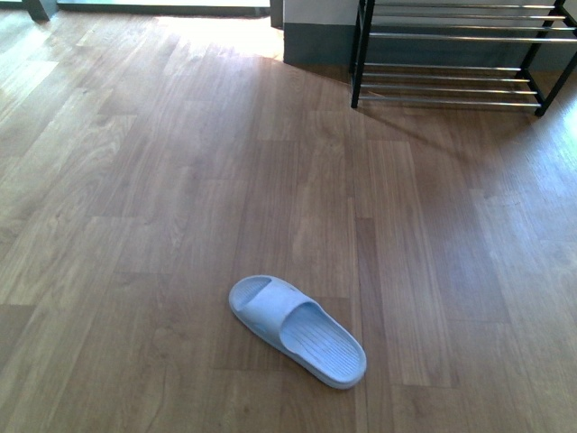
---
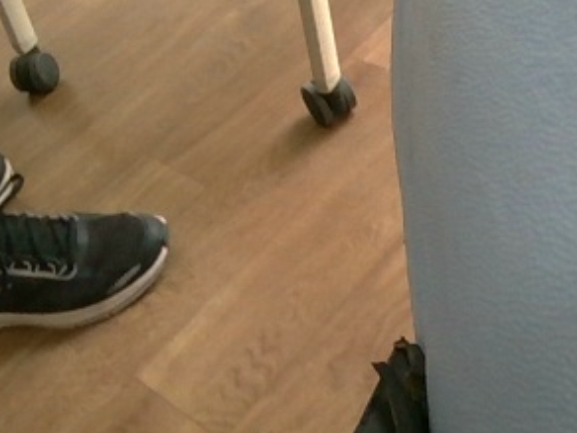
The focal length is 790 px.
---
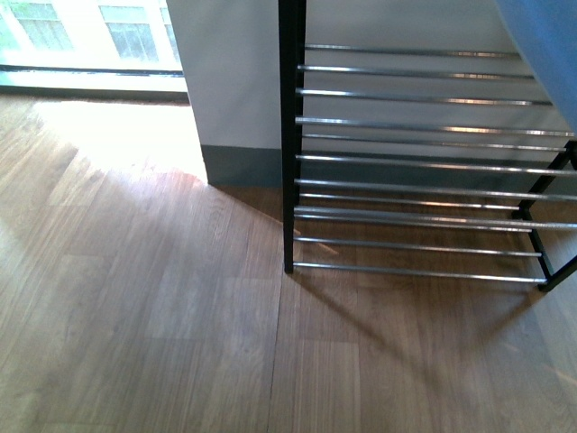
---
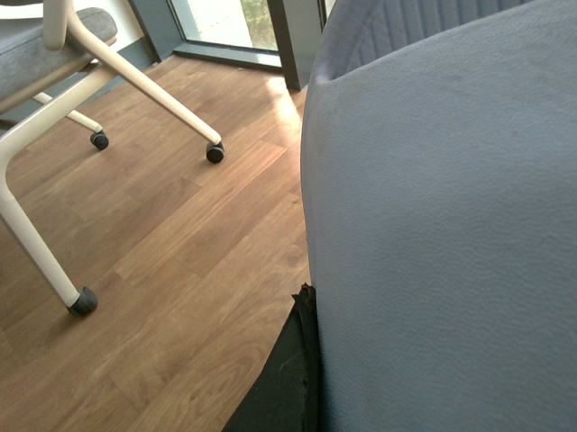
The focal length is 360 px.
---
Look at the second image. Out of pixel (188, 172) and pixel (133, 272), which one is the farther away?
Of pixel (188, 172) and pixel (133, 272), the camera is farther from pixel (188, 172).
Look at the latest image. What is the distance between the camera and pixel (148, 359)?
The z-distance from the camera to pixel (148, 359) is 62.8 cm.
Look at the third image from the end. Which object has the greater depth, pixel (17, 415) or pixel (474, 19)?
Comparing how far pixel (17, 415) and pixel (474, 19) are from the camera, the farther is pixel (17, 415).
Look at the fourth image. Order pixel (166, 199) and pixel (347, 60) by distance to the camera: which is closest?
Of pixel (166, 199) and pixel (347, 60), the camera is closer to pixel (347, 60).
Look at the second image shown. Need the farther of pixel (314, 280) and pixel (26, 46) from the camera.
Seen from the camera, of pixel (314, 280) and pixel (26, 46) the further one is pixel (26, 46).
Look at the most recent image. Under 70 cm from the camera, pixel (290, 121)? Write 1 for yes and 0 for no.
0
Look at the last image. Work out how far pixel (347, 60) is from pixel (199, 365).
The distance separating pixel (347, 60) and pixel (199, 365) is roughly 60.7 cm.
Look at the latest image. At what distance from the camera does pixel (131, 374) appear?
The image puts pixel (131, 374) at a depth of 61.9 cm.
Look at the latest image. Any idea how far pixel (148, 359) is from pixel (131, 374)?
The vector from pixel (148, 359) to pixel (131, 374) has a length of 3.4 cm.
